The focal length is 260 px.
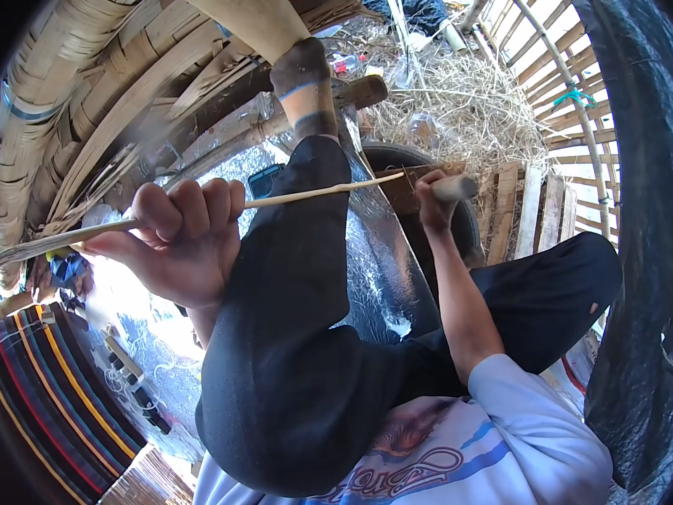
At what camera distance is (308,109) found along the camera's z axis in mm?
348

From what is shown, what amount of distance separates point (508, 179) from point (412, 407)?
74.5 centimetres

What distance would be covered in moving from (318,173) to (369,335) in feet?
1.202

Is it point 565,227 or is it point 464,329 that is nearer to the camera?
point 464,329

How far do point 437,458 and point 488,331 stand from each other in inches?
8.04

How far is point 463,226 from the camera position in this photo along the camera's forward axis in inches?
24.35

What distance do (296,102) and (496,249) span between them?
716 mm

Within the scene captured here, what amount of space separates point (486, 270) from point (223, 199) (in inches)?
22.30

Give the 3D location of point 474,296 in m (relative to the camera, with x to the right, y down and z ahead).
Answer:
(0.209, 0.068, 0.349)

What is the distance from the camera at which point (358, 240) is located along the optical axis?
0.481 meters

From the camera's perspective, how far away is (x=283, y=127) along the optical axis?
1.499 ft

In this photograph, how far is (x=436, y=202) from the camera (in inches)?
14.57

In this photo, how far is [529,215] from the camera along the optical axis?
642mm

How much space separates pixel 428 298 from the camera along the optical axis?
19.92 inches

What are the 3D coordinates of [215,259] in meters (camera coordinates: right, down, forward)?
(-0.092, 0.005, 0.182)

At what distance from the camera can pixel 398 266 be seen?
49.0cm

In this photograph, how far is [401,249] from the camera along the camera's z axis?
489 millimetres

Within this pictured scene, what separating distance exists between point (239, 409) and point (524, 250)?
848 millimetres

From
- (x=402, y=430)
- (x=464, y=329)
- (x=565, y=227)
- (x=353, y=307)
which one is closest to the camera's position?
(x=402, y=430)

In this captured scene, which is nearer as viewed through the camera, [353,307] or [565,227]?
[353,307]

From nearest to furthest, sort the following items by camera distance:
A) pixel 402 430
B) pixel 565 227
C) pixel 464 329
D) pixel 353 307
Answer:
pixel 402 430
pixel 464 329
pixel 353 307
pixel 565 227

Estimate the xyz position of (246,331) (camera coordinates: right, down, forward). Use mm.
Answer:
(-53, 46, 140)
